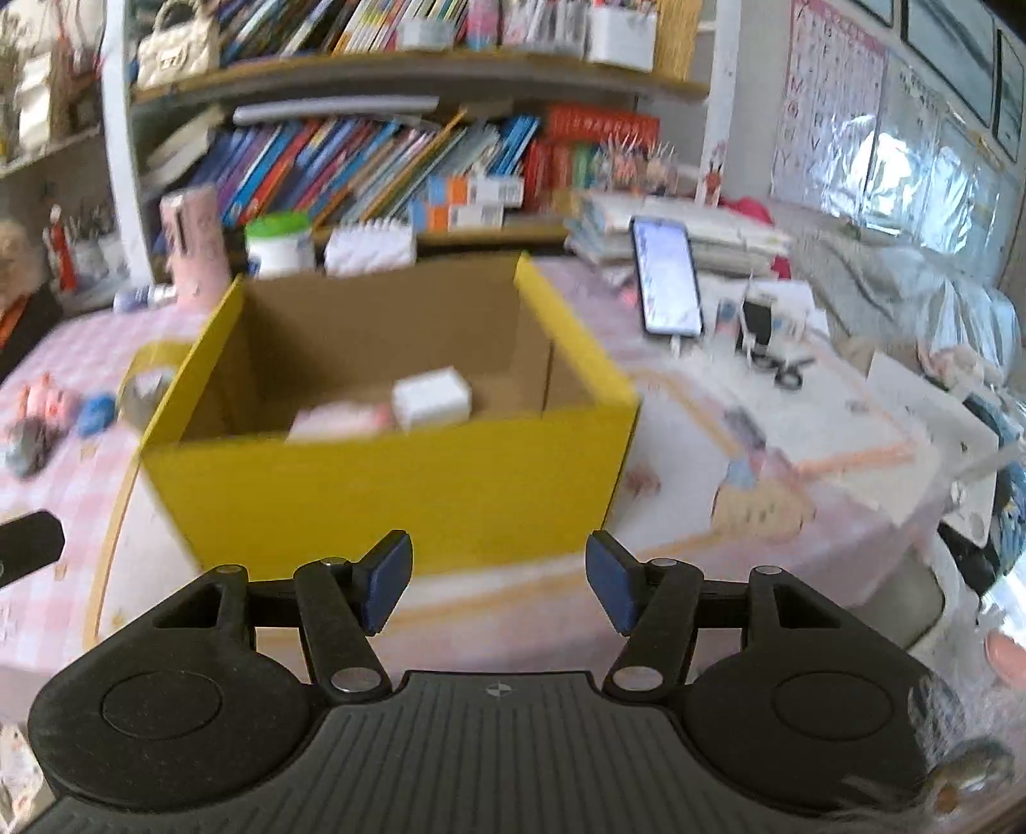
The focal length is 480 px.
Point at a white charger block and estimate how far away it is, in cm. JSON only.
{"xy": [436, 398], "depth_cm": 37.8}
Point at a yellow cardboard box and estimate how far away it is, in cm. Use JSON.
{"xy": [511, 485], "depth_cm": 24.0}
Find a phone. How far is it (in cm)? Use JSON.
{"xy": [667, 282], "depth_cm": 51.7}
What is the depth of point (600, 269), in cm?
60.6
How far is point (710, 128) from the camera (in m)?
0.644
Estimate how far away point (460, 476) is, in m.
0.228
